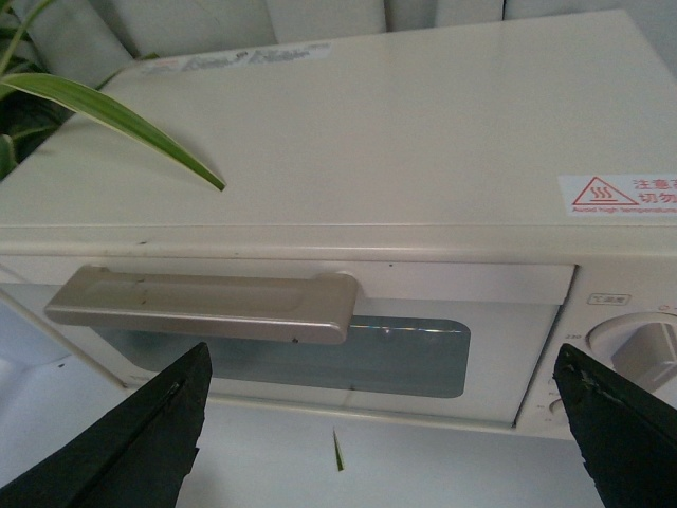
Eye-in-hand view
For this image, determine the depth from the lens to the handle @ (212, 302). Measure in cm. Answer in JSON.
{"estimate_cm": 16.6}
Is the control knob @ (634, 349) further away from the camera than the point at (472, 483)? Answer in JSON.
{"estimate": false}
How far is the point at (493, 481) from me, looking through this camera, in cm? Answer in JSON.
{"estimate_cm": 27.5}
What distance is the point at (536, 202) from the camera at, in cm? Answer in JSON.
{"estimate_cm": 15.6}
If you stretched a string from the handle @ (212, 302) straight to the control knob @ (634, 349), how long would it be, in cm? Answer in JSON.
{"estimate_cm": 16.5}
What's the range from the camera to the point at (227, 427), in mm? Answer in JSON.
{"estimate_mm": 329}
